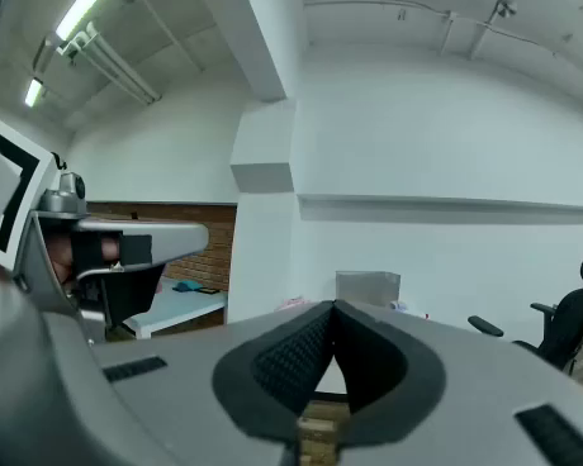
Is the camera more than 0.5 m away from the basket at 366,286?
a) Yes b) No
a
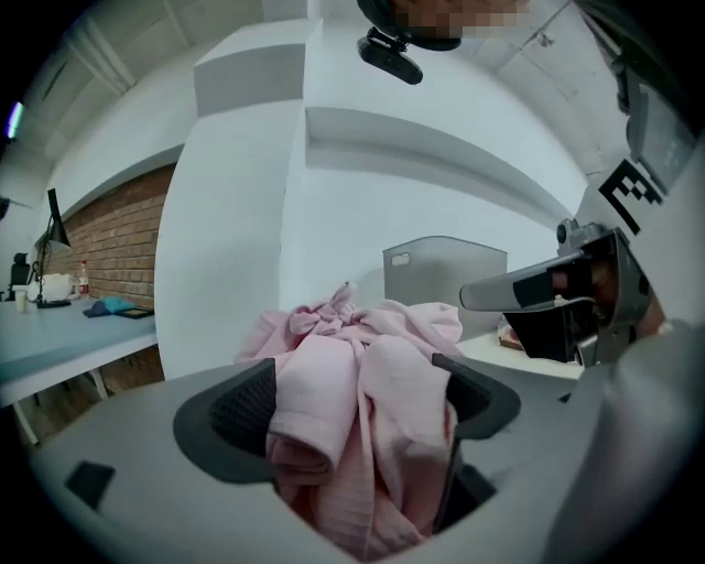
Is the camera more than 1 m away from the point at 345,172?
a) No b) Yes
a
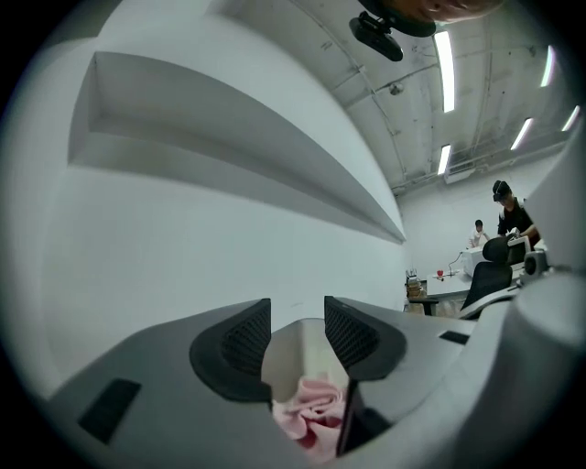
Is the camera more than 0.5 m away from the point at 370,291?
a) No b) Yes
b
